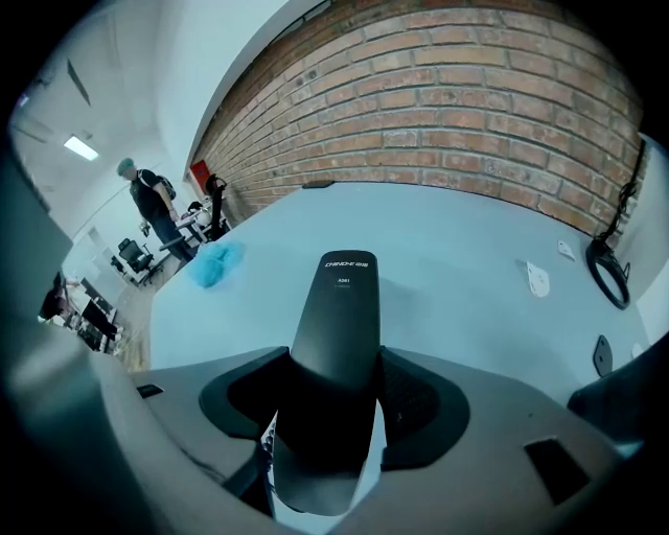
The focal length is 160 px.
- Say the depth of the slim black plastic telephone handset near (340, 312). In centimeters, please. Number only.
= 9
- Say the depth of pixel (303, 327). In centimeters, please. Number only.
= 9
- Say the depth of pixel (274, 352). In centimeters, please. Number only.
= 8
